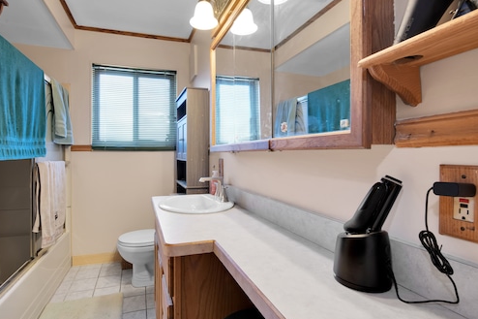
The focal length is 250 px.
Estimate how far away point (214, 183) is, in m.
1.97
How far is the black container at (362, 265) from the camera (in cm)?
60.2
